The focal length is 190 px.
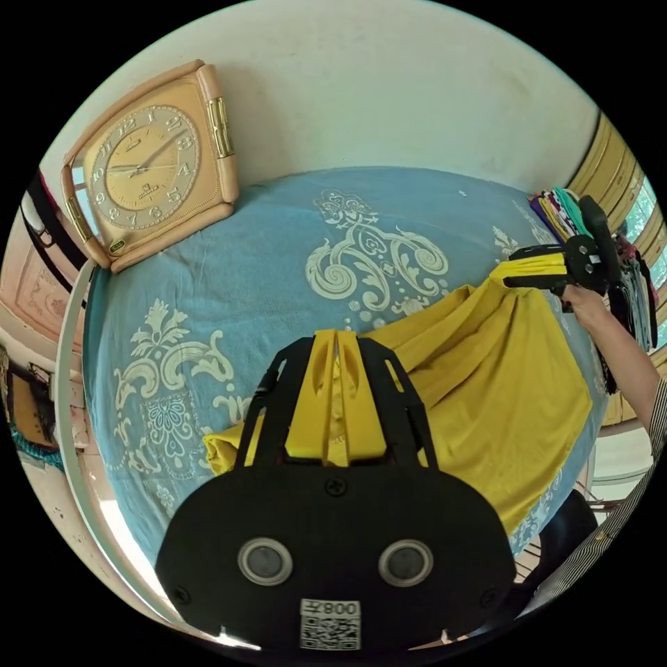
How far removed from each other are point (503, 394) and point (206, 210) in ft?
2.38

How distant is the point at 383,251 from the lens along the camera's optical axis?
349 millimetres

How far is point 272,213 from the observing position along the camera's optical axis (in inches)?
14.66

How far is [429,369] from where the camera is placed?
0.910ft

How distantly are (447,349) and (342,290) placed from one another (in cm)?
20.1

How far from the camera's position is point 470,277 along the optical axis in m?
0.34

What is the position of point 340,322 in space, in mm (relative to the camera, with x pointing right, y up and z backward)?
(9, 26, -300)

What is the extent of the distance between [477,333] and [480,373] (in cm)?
7.0

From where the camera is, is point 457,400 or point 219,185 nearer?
point 457,400

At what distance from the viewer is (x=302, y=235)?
353mm

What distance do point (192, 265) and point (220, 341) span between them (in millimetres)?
198

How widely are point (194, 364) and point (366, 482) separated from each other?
0.32 metres

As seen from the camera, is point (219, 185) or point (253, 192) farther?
point (253, 192)

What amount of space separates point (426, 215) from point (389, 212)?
0.335 feet

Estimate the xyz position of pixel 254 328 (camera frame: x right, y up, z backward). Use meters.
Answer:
(-0.125, 0.016, -0.289)

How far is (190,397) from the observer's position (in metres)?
0.25

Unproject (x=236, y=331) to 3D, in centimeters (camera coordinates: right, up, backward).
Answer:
(-15.5, 1.2, -28.6)

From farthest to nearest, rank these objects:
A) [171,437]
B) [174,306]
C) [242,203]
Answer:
1. [242,203]
2. [174,306]
3. [171,437]

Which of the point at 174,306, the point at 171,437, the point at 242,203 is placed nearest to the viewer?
the point at 171,437

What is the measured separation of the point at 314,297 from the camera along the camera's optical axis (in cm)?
31.1

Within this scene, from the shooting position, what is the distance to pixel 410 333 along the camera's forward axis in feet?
0.95

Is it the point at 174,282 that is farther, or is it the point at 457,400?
the point at 174,282

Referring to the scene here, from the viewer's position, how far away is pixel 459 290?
31.7 cm
